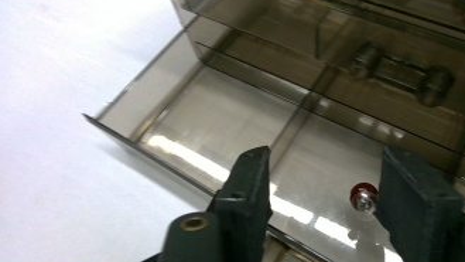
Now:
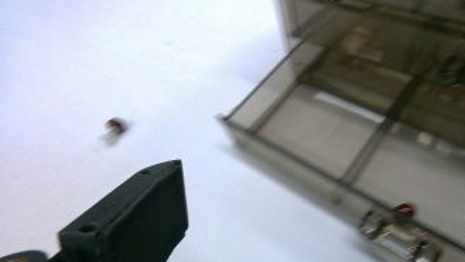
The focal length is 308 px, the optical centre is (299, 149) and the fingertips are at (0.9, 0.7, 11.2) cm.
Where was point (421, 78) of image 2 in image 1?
[335, 68]
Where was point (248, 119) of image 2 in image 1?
[132, 117]
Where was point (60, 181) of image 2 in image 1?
out of view
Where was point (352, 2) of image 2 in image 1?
out of view
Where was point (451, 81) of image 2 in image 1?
[365, 74]
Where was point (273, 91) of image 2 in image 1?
[171, 74]
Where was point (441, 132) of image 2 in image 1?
[362, 128]
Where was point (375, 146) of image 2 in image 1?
[289, 143]
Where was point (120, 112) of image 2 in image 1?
out of view
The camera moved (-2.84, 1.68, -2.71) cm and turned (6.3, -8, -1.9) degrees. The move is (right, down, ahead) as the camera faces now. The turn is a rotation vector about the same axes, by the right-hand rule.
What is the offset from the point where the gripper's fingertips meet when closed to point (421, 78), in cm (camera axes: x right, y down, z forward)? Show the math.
In image 1: (335, 68)
Lens distortion: small
With the camera's turn undone = (335, 68) rotated by (-6.3, 8, 1.9) degrees = (380, 104)
Disparity in x = 380 - 421 = -41 px
Pixels from centre = 380 - 299 = 81 px
Depth = (focal length * move right - pixels from centre * move ahead) / disparity = (308 * (-2.84) - 81 * (-2.71)) / (-41) = (-874.72 - (-219.51)) / (-41) = -655.21 / (-41) = 16.0 cm
Right of the camera = (x - centre x) * depth / focal length = (421 - 299) * 16.0 / 308 = 6.3 cm
Down from the camera = (y - centre y) * depth / focal length = (78 - 149) * 16.0 / 308 = -3.7 cm
Offset = (right, down, depth) - fingertips = (6.3, -3.7, 16.0) - (0.9, 0.7, 11.2) = (5.4, -4.4, 4.8) cm
Between the fingers? no
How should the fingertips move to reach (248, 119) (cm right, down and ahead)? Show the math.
In image 1: (132, 117)
Lens distortion: small
With the camera's turn undone = (132, 117) rotated by (-6.3, 8, 1.9) degrees = (185, 147)
Disparity in x = 185 - 248 = -63 px
Pixels from centre = 185 - 299 = -114 px
Depth = (focal length * move right - pixels from centre * move ahead) / disparity = (308 * (-2.84) - (-114) * (-2.71)) / (-63) = (-874.72 - 308.94) / (-63) = -1183.66 / (-63) = 18.8 cm
Right of the camera = (x - centre x) * depth / focal length = (248 - 299) * 18.8 / 308 = -3.1 cm
Down from the camera = (y - centre y) * depth / focal length = (119 - 149) * 18.8 / 308 = -1.8 cm
Offset = (right, down, depth) - fingertips = (-3.1, -1.8, 18.8) - (0.9, 0.7, 11.2) = (-4.0, -2.5, 7.6) cm
Between the fingers? no
